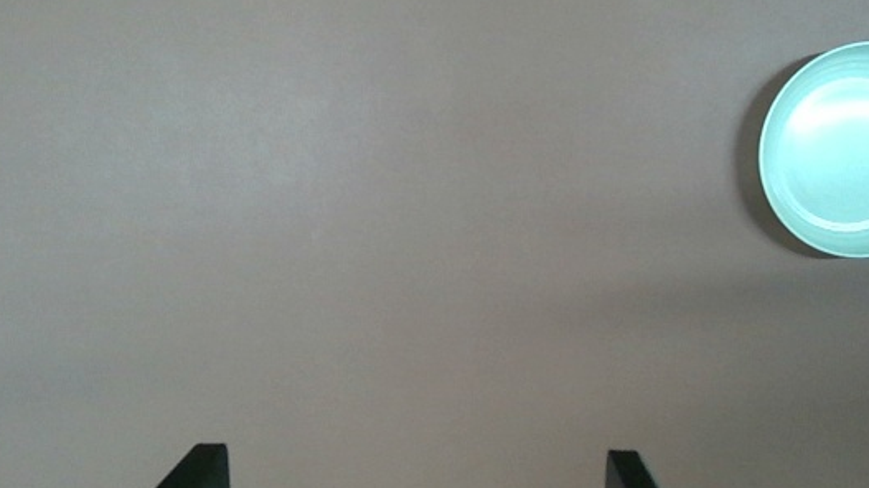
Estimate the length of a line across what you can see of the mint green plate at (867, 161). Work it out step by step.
True size ≈ 19.7 cm
Endpoints: (867, 43), (867, 256)
Size in pixels = 256 - 43 = 213 px
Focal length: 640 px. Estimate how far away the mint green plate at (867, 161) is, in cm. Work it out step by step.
Distance from the camera = focal length * true size / size in pixels = 640 * 19.7 / 213 = 59.2 cm
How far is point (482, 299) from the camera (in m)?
0.632
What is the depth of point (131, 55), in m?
0.611
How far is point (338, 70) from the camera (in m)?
0.610
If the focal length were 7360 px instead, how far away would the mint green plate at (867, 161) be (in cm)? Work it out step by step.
Distance from the camera = focal length * true size / size in pixels = 7360 * 19.7 / 213 = 680.7 cm
